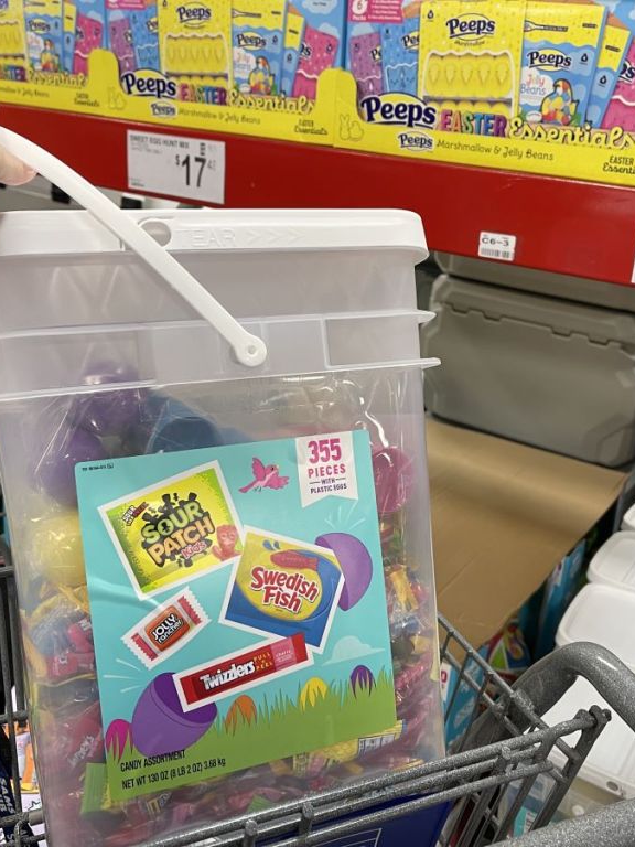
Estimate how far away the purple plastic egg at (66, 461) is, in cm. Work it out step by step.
Edge pixels: (92, 430), (48, 497)
Real size ≈ 4.5 cm
Size in pixels = sqrt((92 - 48)^2 + (497 - 430)^2) = 80 px
Focal length ≈ 820 px
Distance from the camera = focal length * real size / size in pixels = 820 * 4.5 / 80 = 46.1 cm
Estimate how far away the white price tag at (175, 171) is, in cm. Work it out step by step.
Edge pixels: (126, 161), (225, 174)
Real size ≈ 11.8 cm
Size in pixels = sqrt((225 - 126)^2 + (174 - 161)^2) = 100 px
Distance from the camera = focal length * real size / size in pixels = 820 * 11.8 / 100 = 96.8 cm
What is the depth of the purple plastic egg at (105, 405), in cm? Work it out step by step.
Edge pixels: (105, 359), (105, 435)
Real size ≈ 4.4 cm
Size in pixels = 435 - 359 = 76 px
Distance from the camera = focal length * real size / size in pixels = 820 * 4.4 / 76 = 47.5 cm
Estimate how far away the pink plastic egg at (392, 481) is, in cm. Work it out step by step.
Edge pixels: (387, 446), (395, 512)
Real size ≈ 4.3 cm
Size in pixels = sqrt((395 - 387)^2 + (512 - 446)^2) = 66 px
Distance from the camera = focal length * real size / size in pixels = 820 * 4.3 / 66 = 53.4 cm
